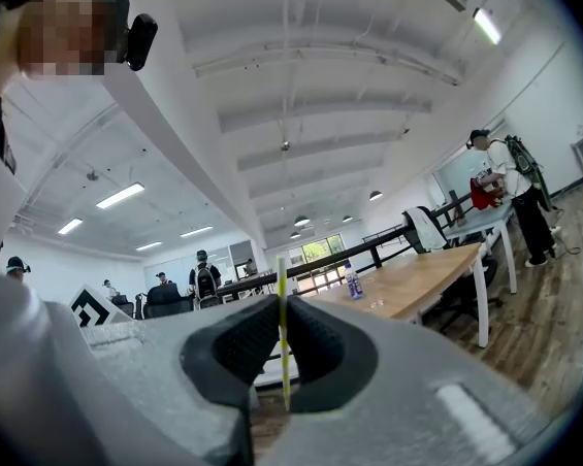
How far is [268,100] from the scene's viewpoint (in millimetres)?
2171

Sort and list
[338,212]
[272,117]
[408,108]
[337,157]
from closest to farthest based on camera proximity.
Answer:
[272,117], [408,108], [337,157], [338,212]

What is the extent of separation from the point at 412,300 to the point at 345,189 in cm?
631.7

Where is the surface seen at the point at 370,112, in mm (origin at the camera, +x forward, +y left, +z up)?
(3097, -2075, 2983)

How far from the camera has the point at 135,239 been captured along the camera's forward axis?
424.4cm

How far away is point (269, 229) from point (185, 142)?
5218mm

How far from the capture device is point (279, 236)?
6173mm

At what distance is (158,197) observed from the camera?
125.64 inches

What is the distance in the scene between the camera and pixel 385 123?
356.9 centimetres

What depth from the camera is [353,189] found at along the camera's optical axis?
633.1cm

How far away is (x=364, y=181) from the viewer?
20.847 feet

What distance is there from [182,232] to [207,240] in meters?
1.017

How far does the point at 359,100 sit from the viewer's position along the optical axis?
2.596 metres

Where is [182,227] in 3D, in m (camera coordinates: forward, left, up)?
(4.880, 3.924, 0.145)

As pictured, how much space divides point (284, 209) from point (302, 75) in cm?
481.6

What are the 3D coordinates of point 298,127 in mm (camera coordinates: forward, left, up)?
(3088, -193, 2385)

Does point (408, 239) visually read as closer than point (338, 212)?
Yes

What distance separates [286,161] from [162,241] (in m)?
5.219

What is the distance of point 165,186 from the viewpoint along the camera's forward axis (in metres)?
2.971

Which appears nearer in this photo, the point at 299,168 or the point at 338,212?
the point at 299,168

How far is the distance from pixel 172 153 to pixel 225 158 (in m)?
1.699

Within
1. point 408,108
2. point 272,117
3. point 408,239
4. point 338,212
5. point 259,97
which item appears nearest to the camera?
point 408,239

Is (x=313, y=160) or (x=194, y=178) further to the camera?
(x=313, y=160)
